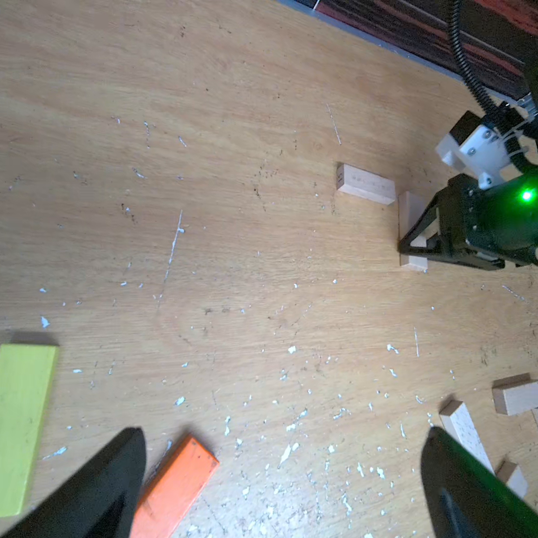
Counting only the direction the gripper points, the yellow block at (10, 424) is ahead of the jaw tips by 6.0 cm.
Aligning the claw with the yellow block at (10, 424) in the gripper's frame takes 15.9 cm to the left and 6.9 cm down.
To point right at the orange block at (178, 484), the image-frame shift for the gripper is down.
